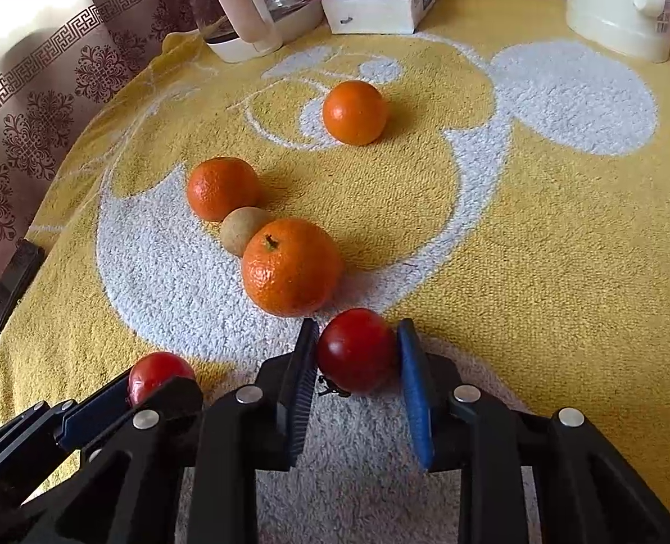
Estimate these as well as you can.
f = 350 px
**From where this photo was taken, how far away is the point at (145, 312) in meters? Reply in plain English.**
It's 0.173 metres away.

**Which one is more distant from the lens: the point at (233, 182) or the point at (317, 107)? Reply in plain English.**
The point at (317, 107).

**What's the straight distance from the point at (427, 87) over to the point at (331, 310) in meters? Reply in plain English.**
I'd say 0.163 metres.

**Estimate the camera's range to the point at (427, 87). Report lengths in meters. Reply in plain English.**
0.202 metres, roughly.

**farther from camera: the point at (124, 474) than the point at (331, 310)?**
no

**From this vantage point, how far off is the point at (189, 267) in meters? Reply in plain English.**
I'd estimate 0.181 metres.

